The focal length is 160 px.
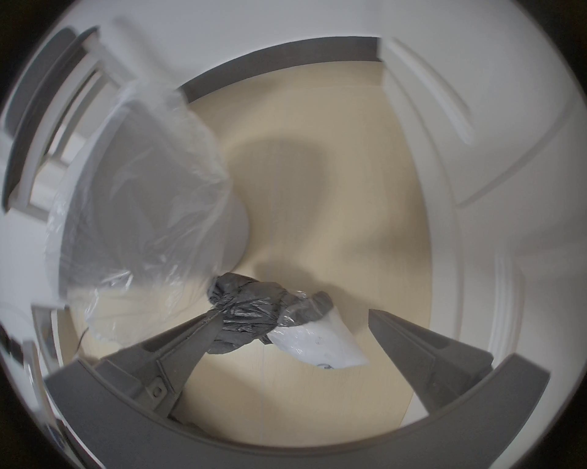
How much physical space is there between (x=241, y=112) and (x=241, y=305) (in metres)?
0.48

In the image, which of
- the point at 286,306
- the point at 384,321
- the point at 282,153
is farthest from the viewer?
the point at 282,153

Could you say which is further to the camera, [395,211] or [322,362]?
[395,211]

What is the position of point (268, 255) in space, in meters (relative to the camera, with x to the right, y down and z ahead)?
(-0.043, 0.034, 0.263)

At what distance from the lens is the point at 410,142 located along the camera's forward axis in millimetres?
241

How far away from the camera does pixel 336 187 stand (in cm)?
26.0

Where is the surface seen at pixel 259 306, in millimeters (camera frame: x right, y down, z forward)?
(-38, 79, 163)

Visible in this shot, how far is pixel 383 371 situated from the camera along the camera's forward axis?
17.5 centimetres

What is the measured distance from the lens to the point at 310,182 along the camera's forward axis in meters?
0.27

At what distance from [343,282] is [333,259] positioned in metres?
0.04

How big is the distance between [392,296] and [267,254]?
20.6cm

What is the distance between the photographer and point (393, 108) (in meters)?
0.27

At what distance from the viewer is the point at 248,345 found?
0.753 ft

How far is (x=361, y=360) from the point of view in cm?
12.9

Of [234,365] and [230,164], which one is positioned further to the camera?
[230,164]

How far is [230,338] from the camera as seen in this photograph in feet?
0.46

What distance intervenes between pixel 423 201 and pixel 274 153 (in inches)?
11.64

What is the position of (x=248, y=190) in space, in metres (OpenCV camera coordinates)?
(-0.090, -0.087, 0.301)

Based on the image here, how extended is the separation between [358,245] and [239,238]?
0.623 ft

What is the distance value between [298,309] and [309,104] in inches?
16.92

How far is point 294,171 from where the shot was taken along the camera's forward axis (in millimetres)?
285

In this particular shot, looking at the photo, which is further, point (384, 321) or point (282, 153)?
point (282, 153)

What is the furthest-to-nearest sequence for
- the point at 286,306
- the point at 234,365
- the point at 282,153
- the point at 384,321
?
the point at 282,153
the point at 234,365
the point at 286,306
the point at 384,321
